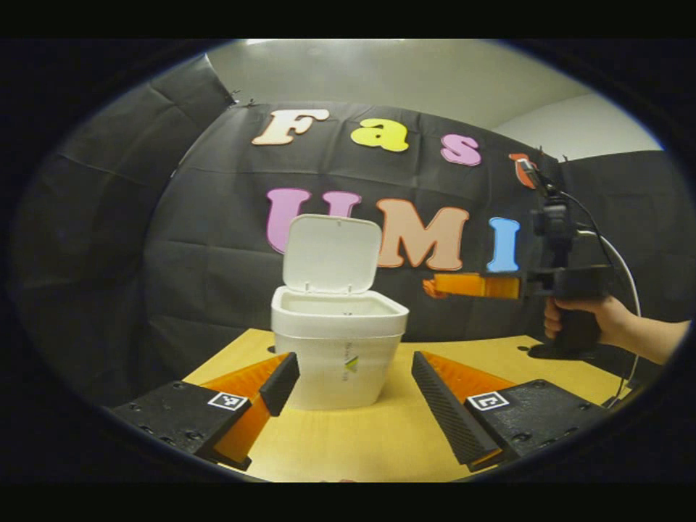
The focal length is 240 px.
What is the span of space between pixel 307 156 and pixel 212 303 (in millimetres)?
712

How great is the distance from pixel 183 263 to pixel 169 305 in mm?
215

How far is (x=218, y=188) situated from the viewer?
74.0 cm

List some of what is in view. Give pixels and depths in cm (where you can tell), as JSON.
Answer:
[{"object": "wooden table", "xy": [387, 442]}, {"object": "white bin", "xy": [337, 354], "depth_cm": 32.0}, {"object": "orange crumpled paper", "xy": [429, 288]}]

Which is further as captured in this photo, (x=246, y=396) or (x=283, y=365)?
(x=283, y=365)

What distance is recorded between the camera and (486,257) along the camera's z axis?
2.551ft

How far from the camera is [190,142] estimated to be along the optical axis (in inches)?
27.13

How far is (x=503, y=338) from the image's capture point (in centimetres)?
78.4

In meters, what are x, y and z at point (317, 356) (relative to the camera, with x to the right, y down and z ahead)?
(-0.047, 0.163, 0.316)

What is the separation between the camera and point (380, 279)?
78.3 cm

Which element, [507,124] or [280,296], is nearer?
[280,296]

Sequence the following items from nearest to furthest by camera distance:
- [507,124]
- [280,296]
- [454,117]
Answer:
1. [280,296]
2. [507,124]
3. [454,117]

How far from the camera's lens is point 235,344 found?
0.583 metres

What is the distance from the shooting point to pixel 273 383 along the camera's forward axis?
0.327 ft

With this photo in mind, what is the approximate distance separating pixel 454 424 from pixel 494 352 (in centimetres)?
83.4

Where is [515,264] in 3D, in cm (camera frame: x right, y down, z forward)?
(68.8, 1.3, 75.9)

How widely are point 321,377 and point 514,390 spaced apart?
12.83 inches

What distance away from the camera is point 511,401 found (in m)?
0.055
